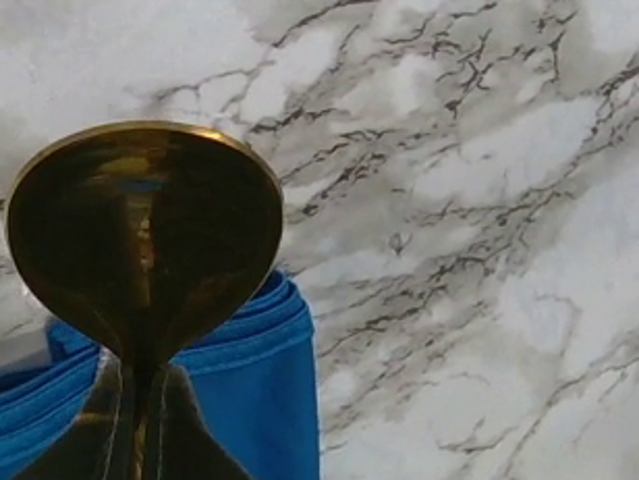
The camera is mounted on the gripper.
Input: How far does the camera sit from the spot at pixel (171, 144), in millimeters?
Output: 116 millimetres
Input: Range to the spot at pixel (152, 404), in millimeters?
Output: 115 millimetres
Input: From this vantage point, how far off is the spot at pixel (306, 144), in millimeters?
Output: 224 millimetres
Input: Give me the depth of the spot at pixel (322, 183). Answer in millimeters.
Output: 230 millimetres
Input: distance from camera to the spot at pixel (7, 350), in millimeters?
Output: 190 millimetres
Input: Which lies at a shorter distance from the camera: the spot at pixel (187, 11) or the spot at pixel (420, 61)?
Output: the spot at pixel (187, 11)
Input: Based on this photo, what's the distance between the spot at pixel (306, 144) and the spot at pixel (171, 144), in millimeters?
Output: 110 millimetres
